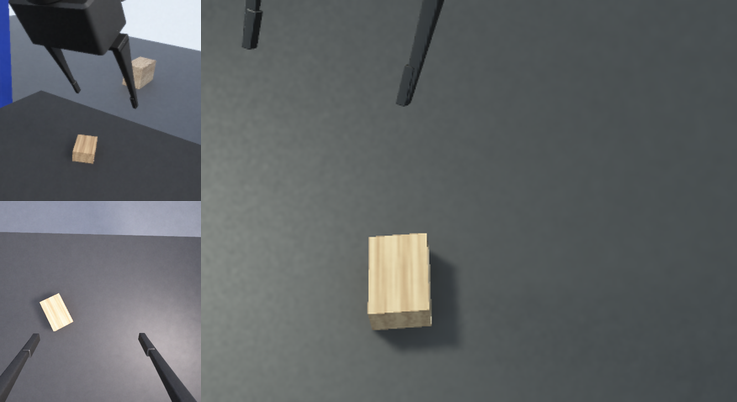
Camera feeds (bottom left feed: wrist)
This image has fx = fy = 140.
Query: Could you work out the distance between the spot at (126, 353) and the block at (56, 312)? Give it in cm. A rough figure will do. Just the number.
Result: 16
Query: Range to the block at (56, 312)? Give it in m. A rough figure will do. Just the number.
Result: 0.24
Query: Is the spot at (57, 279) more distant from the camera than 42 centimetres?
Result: no
